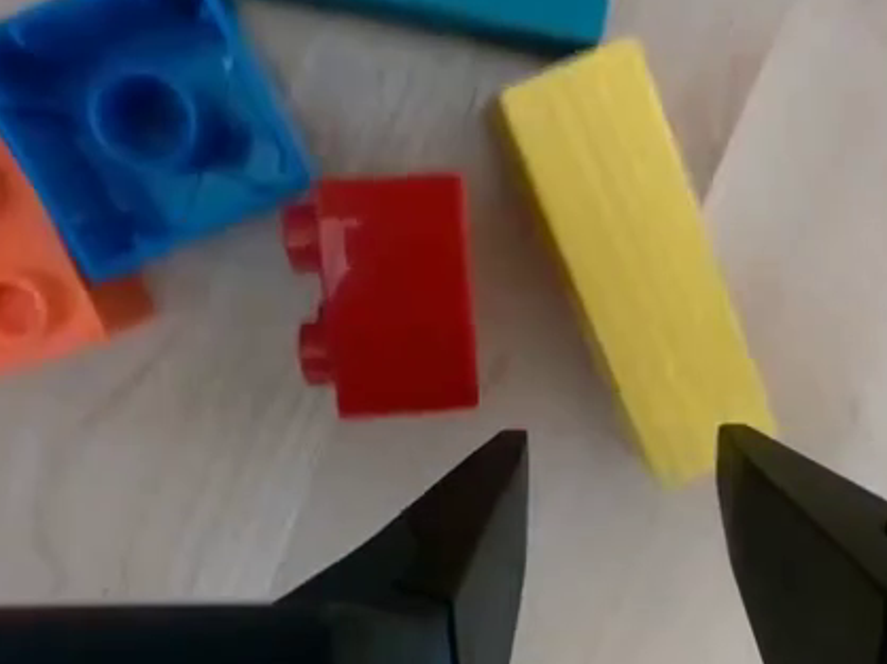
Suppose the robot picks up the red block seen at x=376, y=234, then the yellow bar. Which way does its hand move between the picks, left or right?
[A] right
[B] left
A
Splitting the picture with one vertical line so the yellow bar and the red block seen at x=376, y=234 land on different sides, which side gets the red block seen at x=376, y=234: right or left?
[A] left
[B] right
A
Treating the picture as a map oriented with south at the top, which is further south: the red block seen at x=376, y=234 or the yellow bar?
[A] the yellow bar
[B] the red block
A
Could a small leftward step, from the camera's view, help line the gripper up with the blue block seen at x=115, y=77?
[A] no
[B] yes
B
